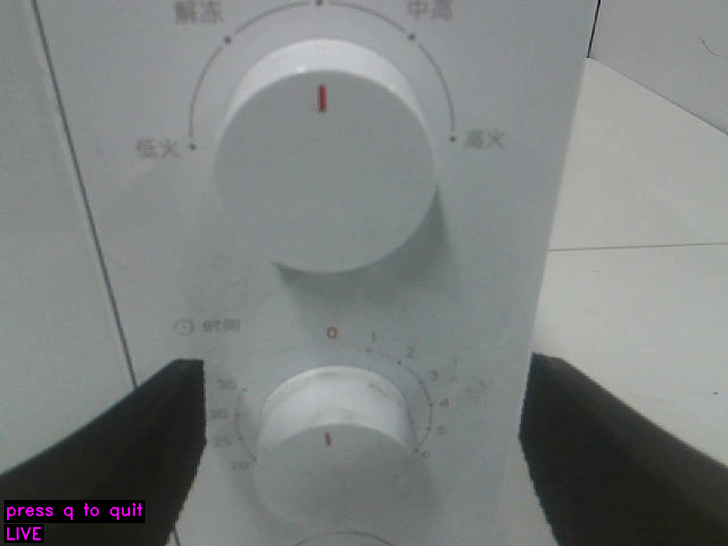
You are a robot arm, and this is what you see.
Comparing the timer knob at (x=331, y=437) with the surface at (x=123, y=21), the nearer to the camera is the surface at (x=123, y=21).
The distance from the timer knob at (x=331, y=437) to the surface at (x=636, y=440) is 2.4 inches.
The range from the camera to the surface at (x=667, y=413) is 11.3 inches.
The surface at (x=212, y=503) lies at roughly 6.3 inches from the camera.
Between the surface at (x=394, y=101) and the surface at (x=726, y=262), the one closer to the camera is the surface at (x=394, y=101).
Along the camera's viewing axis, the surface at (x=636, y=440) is 3.5 inches out.
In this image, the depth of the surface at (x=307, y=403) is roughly 5.4 inches.
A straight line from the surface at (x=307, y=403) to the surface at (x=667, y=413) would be 8.2 inches long.
